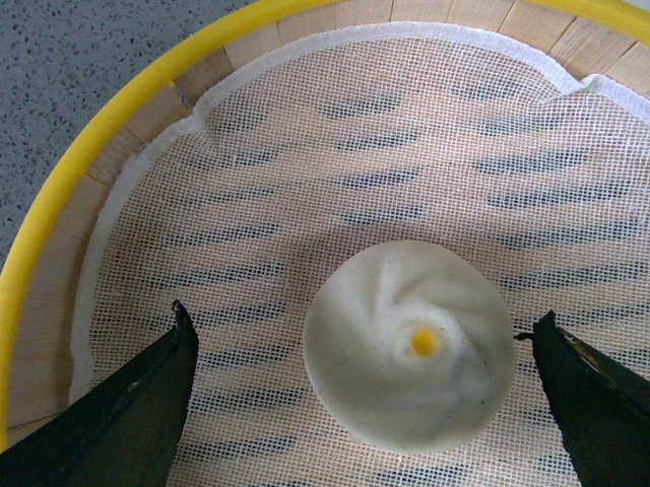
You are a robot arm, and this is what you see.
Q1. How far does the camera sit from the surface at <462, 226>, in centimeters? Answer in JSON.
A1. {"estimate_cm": 13.2}

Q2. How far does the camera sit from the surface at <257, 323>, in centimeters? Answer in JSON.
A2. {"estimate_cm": 12.7}

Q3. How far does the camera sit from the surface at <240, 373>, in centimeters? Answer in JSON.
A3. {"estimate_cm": 12.4}

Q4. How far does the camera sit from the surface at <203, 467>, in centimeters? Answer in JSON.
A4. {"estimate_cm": 12.0}

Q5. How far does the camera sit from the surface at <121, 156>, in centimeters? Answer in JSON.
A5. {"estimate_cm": 11.2}

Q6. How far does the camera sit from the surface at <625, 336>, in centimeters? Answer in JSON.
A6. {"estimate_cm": 12.3}

